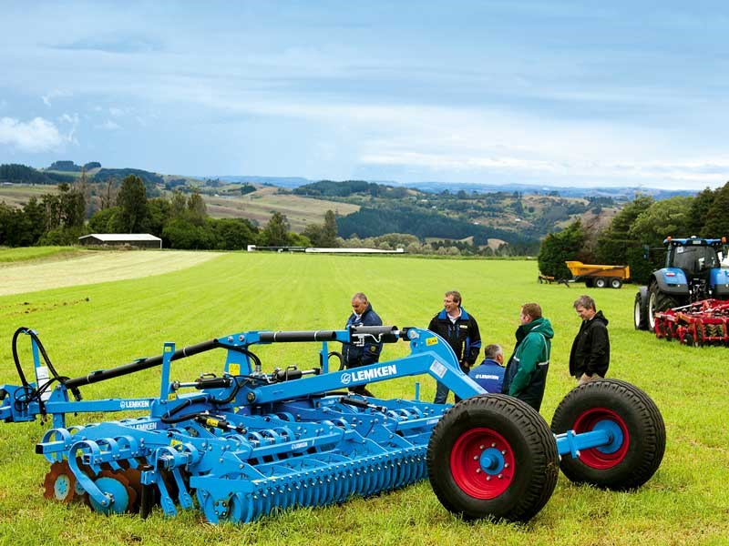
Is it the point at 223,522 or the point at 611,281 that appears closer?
the point at 223,522

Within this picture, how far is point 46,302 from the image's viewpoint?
32.2 metres

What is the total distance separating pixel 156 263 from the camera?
75.8 metres

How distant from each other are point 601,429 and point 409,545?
95.4 inches

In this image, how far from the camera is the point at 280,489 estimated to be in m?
7.00

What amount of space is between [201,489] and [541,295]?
37.0m

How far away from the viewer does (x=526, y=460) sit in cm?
645

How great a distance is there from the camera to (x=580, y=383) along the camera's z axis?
29.8 feet

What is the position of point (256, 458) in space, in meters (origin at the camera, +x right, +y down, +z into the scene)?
(-0.90, 1.54, 7.31)

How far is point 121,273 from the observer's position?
192 feet

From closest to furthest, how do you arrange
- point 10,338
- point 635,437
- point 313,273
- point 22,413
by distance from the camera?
point 635,437 < point 22,413 < point 10,338 < point 313,273

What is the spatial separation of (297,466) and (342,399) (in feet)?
6.60

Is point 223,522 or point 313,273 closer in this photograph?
point 223,522

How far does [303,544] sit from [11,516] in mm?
2595

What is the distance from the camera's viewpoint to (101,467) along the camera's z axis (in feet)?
24.4

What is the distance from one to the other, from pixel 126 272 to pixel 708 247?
44309 millimetres

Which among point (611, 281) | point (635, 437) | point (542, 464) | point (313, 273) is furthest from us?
point (313, 273)

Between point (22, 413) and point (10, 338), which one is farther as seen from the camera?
point (10, 338)

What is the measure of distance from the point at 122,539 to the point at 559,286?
159ft

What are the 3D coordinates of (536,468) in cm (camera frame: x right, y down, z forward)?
(126, 143, 644)

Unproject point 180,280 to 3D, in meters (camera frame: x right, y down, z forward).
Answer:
(-10.45, 0.44, 50.00)

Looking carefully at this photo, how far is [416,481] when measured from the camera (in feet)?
26.8

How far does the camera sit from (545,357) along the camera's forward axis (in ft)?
27.2
